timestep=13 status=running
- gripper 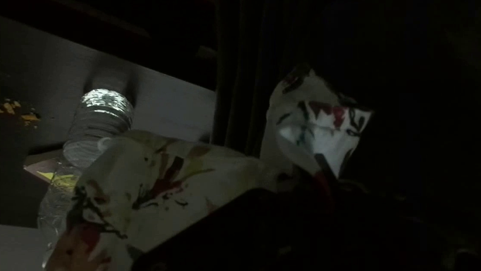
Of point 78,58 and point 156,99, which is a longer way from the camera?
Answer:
point 156,99
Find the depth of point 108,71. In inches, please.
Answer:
14.0
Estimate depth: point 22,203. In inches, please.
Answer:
23.4
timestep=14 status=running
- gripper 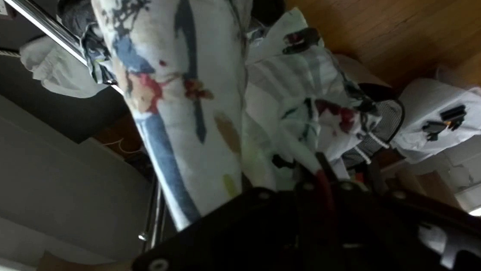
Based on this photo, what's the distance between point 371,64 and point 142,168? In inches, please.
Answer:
54.2
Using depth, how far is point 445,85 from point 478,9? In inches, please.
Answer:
13.6
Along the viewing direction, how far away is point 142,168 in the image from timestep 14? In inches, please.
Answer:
73.7
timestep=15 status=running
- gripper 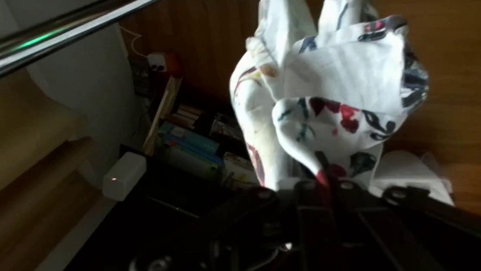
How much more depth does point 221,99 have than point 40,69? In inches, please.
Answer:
22.3
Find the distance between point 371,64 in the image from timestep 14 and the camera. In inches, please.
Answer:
59.0
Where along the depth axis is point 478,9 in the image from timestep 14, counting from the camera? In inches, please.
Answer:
52.9
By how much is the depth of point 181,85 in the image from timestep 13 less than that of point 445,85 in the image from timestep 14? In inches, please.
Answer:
40.6
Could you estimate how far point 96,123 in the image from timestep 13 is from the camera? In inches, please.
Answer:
13.5
